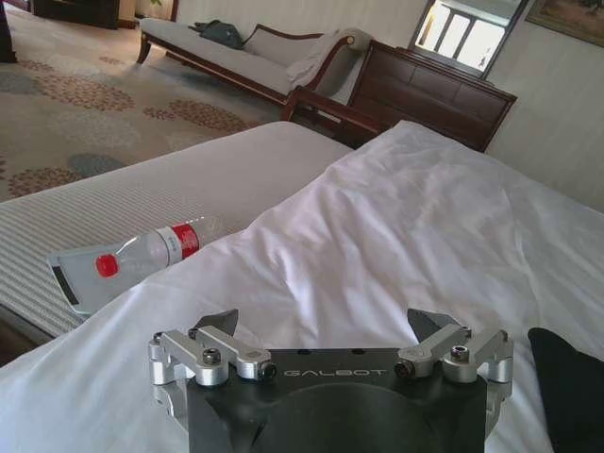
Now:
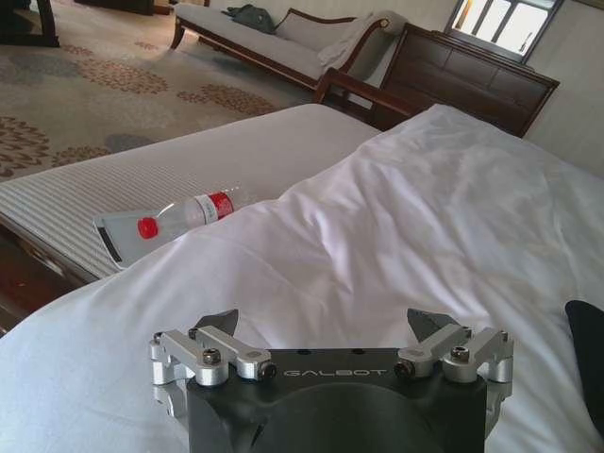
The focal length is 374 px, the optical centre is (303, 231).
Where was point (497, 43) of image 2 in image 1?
[458, 59]
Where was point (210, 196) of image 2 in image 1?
[174, 228]
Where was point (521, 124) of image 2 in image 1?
[483, 137]
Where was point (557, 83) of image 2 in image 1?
[514, 98]
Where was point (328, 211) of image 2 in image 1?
[293, 247]
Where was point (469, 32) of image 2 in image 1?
[431, 48]
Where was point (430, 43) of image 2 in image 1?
[395, 60]
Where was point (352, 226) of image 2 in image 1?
[317, 262]
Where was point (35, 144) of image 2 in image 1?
out of view
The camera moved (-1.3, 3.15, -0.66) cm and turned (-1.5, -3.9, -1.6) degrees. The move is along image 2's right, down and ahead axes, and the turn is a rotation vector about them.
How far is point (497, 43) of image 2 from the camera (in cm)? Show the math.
In image 1: (458, 59)
Lens distortion: small
Without the rotation = (458, 59) rotated by (1.5, 3.9, 1.6) degrees = (496, 46)
Parallax in y = 46 - 43 = 3 px, too small to triangulate
Depth by eye ~ 292.6 cm
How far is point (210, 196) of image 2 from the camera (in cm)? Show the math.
In image 1: (174, 228)
Lens distortion: small
Without the rotation = (174, 228) rotated by (1.5, 3.9, 1.6) degrees = (202, 215)
Parallax in y = 215 - 196 = 19 px
Pixels from centre = 215 - 231 = -16 px
Depth = (focal length * move down - pixels from centre * move ahead) / parallax = (374 * 3.15 - (-16) * (-0.66)) / 19 = (1178.1 - 10.56) / 19 = 1167.54 / 19 = 61.4 cm
